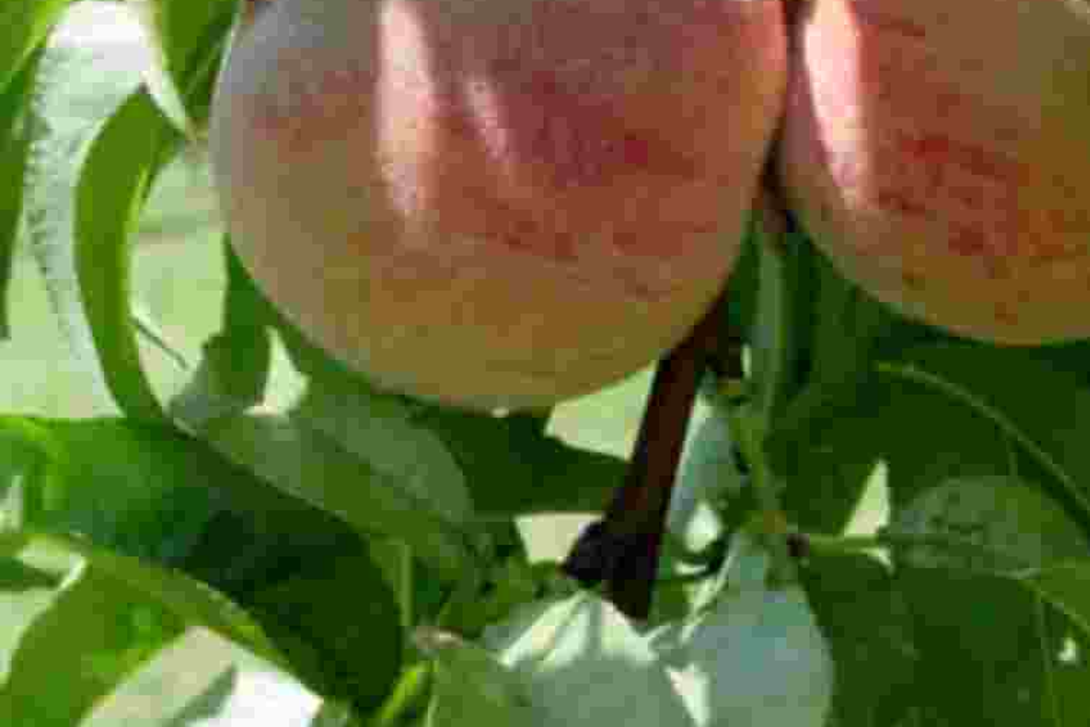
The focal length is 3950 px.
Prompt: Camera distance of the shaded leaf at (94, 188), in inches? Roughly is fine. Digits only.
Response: 21

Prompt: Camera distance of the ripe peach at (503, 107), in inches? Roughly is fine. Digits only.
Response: 19

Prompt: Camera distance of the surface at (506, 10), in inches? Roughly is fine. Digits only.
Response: 19

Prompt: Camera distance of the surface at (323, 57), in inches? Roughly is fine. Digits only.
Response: 19

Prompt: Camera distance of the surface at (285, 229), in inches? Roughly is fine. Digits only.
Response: 19

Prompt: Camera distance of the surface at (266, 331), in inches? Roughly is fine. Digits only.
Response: 24

